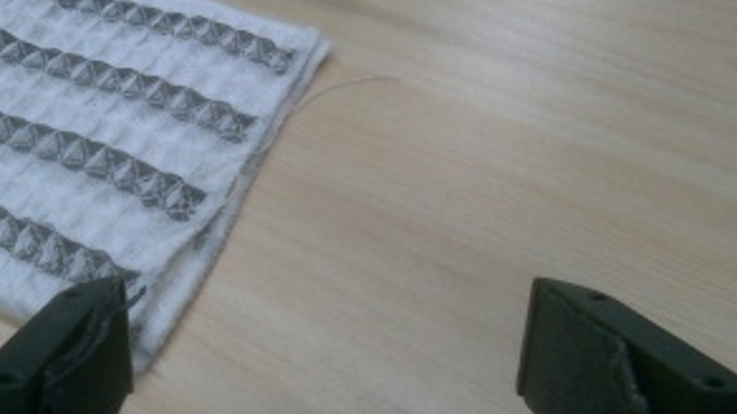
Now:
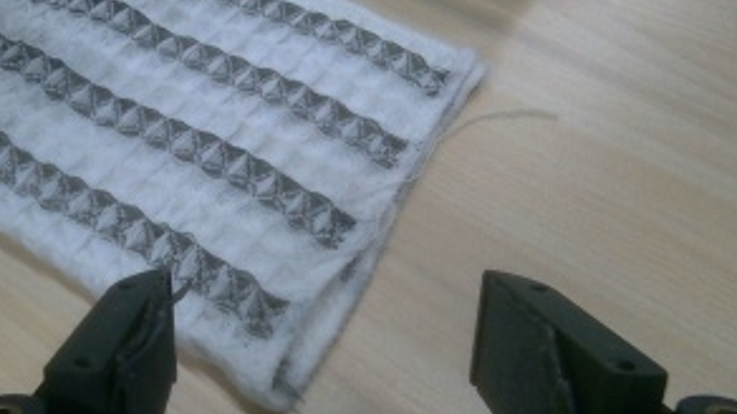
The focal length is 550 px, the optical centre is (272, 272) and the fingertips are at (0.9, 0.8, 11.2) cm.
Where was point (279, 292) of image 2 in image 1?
[131, 265]
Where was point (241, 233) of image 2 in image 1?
[97, 218]
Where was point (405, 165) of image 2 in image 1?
[253, 138]
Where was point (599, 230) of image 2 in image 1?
[440, 176]
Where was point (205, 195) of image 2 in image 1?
[66, 188]
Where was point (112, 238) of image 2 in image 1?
out of view
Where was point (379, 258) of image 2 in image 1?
[232, 225]
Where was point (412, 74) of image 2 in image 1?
[263, 57]
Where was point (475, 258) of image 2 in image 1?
[323, 214]
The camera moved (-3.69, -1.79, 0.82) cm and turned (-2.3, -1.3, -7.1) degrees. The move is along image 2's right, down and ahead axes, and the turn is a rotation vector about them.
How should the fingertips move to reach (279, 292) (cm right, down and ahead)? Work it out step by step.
In image 1: (131, 265)
Lens distortion: small
Without the rotation = (131, 265) rotated by (2.3, 1.3, 7.1) degrees = (147, 226)
Disparity in x = 147 − 279 = -132 px
Pixels from centre = 147 − 272 = -125 px
Depth = (focal length × move right − pixels from centre × move ahead) ÷ disparity = (550 × (-3.69) − (-125) × 0.82) ÷ (-132) = (-2029.5 − (-102.5)) ÷ (-132) = -1927 ÷ (-132) = 14.6 cm
Right of the camera = (x − centre x) × depth ÷ focal length = (279 − 272) × 14.6 ÷ 550 = 0.2 cm
Down from the camera = (y − centre y) × depth ÷ focal length = (292 − 272) × 14.6 ÷ 550 = 0.5 cm
From the fingertips = (right, down, depth) − fingertips = (0.2, 0.5, 14.6) − (0.9, 0.8, 11.2) = (-0.7, -0.3, 3.4) cm
Between the fingers? no
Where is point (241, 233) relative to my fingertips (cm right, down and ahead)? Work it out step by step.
In image 1: (97, 218)
Lens distortion: small
Without the rotation = (97, 218) rotated by (2.3, 1.3, 7.1) degrees = (119, 176)
Disparity in x = 119 − 241 = -122 px
Pixels from centre = 119 − 272 = -153 px
Depth = (focal length × move right − pixels from centre × move ahead) ÷ disparity = (550 × (-3.69) − (-153) × 0.82) ÷ (-122) = (-2029.5 − (-125.46)) ÷ (-122) = -1904.04 ÷ (-122) = 15.6 cm
Right of the camera = (x − centre x) × depth ÷ focal length = (241 − 272) × 15.6 ÷ 550 = -0.9 cm
Down from the camera = (y − centre y) × depth ÷ focal length = (233 − 272) × 15.6 ÷ 550 = -1.1 cm
From the fingertips = (right, down, depth) − fingertips = (-0.9, -1.1, 15.6) − (0.9, 0.8, 11.2) = (-1.8, -1.9, 4.4) cm
Between the fingers? no
